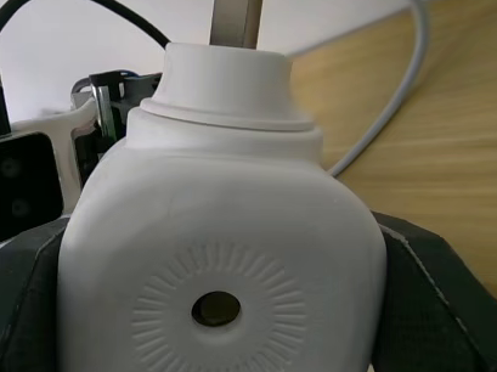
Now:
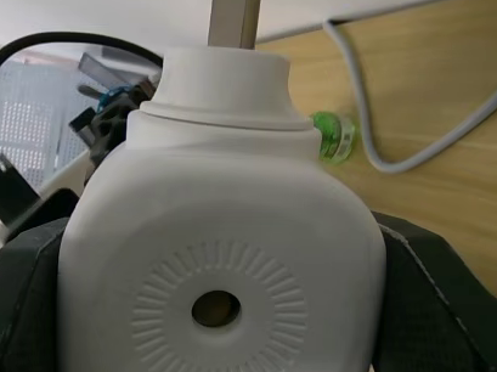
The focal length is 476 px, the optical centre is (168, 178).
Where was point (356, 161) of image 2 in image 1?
hidden
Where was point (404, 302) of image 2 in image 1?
on the gripper
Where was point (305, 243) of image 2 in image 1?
moved
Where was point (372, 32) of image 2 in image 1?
[294, 70]
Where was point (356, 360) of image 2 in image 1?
on the gripper
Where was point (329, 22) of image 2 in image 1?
hidden
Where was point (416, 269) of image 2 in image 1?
on the gripper
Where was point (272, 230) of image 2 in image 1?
moved
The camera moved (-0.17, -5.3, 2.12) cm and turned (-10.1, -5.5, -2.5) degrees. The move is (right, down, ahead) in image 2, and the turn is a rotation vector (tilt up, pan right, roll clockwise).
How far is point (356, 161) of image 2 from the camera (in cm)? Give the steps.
Same point in image 1: hidden, so can't triangulate
Depth ≈ 40.8 cm
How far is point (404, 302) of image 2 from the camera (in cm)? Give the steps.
Same point in image 1: it moves with the camera, so can't triangulate
Depth ≈ 7.6 cm
